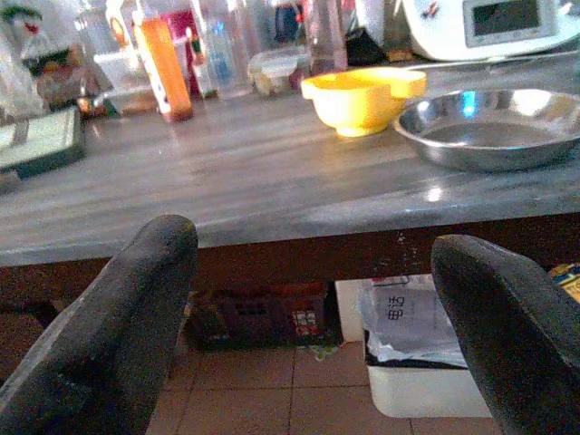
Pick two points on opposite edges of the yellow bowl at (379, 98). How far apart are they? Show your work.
Actual size ≈ 11.4 cm
Opposite edges: (315, 110), (425, 91)
Size in the image = √((425 − 315)² + (110 − 91)²) = 112 px
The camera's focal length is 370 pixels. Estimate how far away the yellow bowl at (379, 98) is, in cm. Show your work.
Depth = focal length × actual size ÷ size in the image = 370 × 11.4 ÷ 112 = 37.7 cm
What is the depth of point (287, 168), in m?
0.361
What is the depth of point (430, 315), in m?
0.740
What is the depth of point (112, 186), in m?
0.396
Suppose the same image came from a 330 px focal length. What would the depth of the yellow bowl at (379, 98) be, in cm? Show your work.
Depth = focal length × actual size ÷ size in the image = 330 × 11.4 ÷ 112 = 33.6 cm
